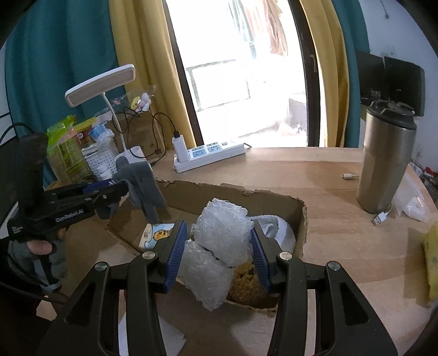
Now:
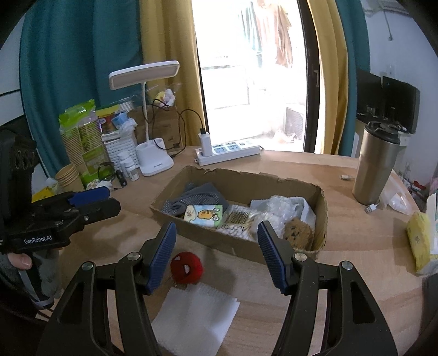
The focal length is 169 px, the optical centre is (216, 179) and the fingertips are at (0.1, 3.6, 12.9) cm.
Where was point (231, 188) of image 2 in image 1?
[195, 202]
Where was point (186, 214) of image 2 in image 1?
[143, 234]
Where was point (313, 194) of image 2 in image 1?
[293, 210]
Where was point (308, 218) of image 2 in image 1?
[285, 242]
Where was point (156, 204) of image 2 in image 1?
[114, 224]
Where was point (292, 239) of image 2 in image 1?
[248, 279]
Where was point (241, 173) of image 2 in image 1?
[200, 185]
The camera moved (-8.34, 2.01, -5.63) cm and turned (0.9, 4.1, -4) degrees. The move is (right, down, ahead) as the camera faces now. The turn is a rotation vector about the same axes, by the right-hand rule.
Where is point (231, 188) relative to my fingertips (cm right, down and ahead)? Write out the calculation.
Same point in image 1: (195, 202)
Lens distortion: small
Without the rotation = (195, 202) rotated by (-0.9, -4.1, 4) degrees = (181, 203)
Disparity in x = 181 − 231 = -50 px
Pixels from centre = 181 − 216 = -35 px
Depth = (focal length × move right − pixels from centre × move ahead) ÷ disparity = (169 × (-8.34) − (-35) × (-5.63)) ÷ (-50) = (-1409.46 − 197.05) ÷ (-50) = -1606.51 ÷ (-50) = 32.1 cm
Right of the camera = (x − centre x) × depth ÷ focal length = (231 − 216) × 32.1 ÷ 169 = 2.8 cm
Down from the camera = (y − centre y) × depth ÷ focal length = (188 − 179) × 32.1 ÷ 169 = 1.7 cm
From the fingertips = (right, down, depth) − fingertips = (2.8, 1.7, 32.1) − (0.1, 3.6, 12.9) = (2.7, -1.9, 19.2) cm
Between the fingers? no
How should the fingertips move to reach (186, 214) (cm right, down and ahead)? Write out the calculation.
Same point in image 1: (143, 234)
Lens distortion: too large to triangulate
Depth by eye ≈ 27.8 cm
Right of the camera ≈ -5.2 cm
Down from the camera ≈ 6.0 cm
From the fingertips = (right, down, depth) − fingertips = (-5.2, 6.0, 27.8) − (0.1, 3.6, 12.9) = (-5.3, 2.4, 14.9) cm
Between the fingers? no
